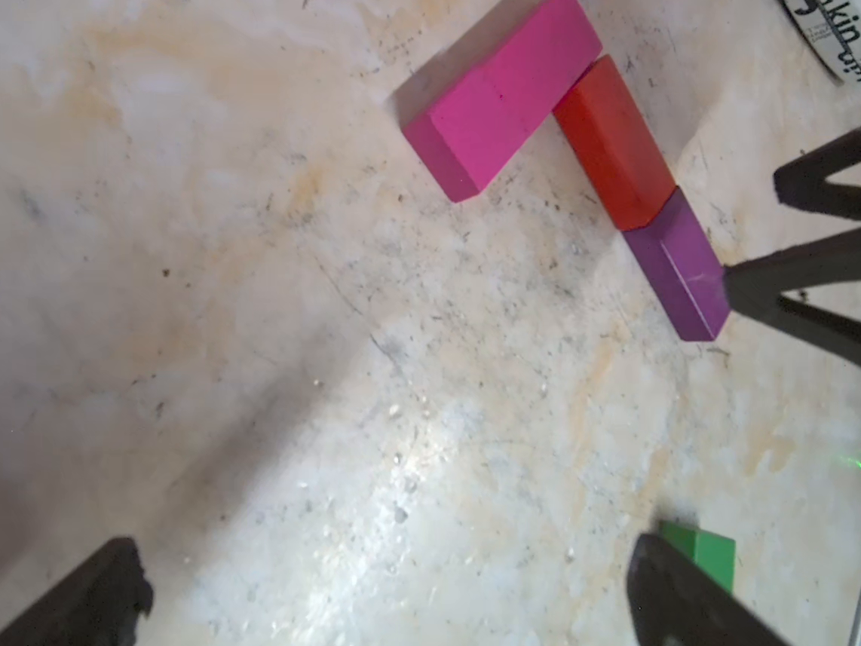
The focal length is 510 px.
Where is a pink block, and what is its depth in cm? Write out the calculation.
Position in the image: (472, 131)
Edges: (481, 62), (538, 124)
Size in the image = sqrt((538 - 481)^2 + (124 - 62)^2) = 84 px
True size: about 2.8 cm
Depth = focal length * true size / size in the image = 510 * 2.8 / 84 = 17.0 cm
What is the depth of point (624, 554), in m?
0.20
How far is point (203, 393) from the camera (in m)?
0.13
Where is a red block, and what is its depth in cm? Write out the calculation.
Position in the image: (597, 115)
Edges: (579, 80), (652, 219)
Size in the image = sqrt((652 - 579)^2 + (219 - 80)^2) = 157 px
True size: about 6.0 cm
Depth = focal length * true size / size in the image = 510 * 6.0 / 157 = 19.5 cm
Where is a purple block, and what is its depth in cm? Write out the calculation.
Position in the image: (672, 250)
Edges: (653, 287), (714, 253)
Size in the image = sqrt((714 - 653)^2 + (287 - 253)^2) = 70 px
True size: about 3.0 cm
Depth = focal length * true size / size in the image = 510 * 3.0 / 70 = 21.9 cm
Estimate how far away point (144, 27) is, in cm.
13.0
